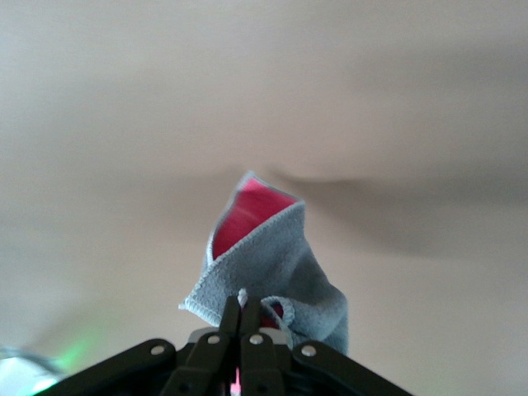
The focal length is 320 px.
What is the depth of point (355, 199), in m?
0.356
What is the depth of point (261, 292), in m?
0.181
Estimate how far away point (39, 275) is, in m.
0.604
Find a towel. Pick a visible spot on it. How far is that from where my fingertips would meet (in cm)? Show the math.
Where the fingertips would meet: pixel (245, 315), depth ≈ 16.4 cm
Towel: pixel (259, 255), depth ≈ 18.2 cm
Ahead = object depth − fingertip depth = 18.2 − 16.4 = 1.8 cm
Right of the fingertips ≈ 0.7 cm
Down from the fingertips ≈ -2.8 cm
Distance = √(ahead² + right² + down²) = √(1.8² + 0.7² + (-2.8)²) = 3.4 cm
